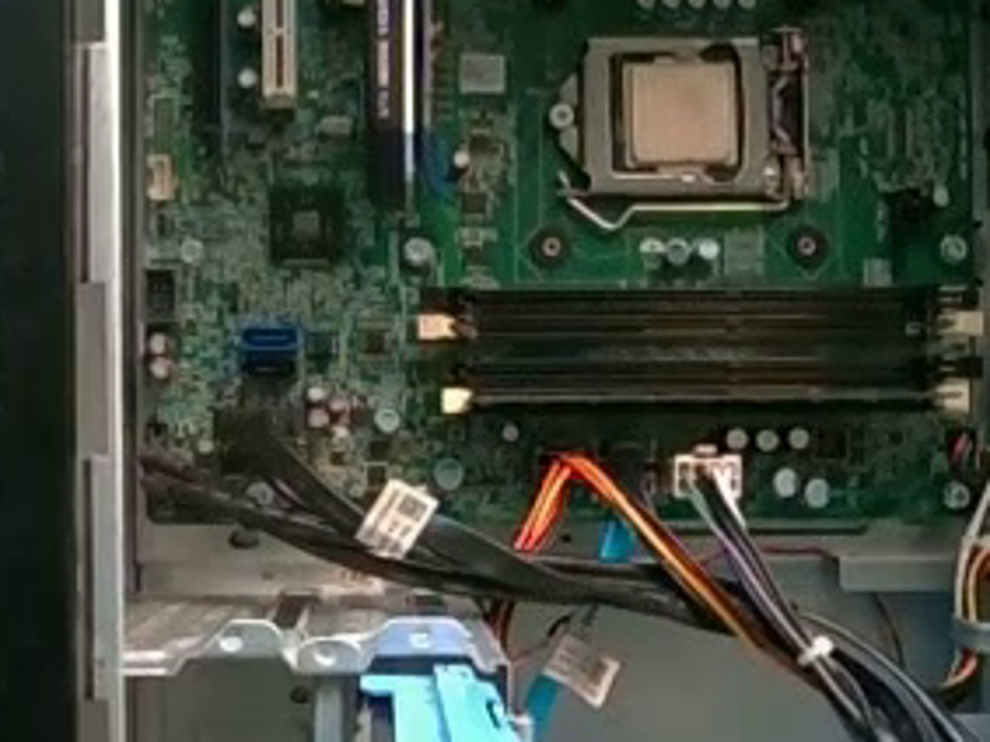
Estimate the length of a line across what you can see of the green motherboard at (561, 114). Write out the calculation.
True size ≈ 24.2 cm
Endpoints: (145, 110), (971, 119)
Size in the image = √((971 - 145)² + (119 - 110)²) = 826 px
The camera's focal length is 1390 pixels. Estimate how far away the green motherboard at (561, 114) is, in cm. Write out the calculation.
Distance from the camera = focal length · true size / size in the image = 1390 · 24.2 / 826 = 40.7 cm
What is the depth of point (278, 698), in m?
0.42
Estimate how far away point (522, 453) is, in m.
0.40
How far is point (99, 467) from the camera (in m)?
0.25
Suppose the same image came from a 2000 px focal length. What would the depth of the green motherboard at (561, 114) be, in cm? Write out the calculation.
Distance from the camera = focal length · true size / size in the image = 2000 · 24.2 / 826 = 58.6 cm
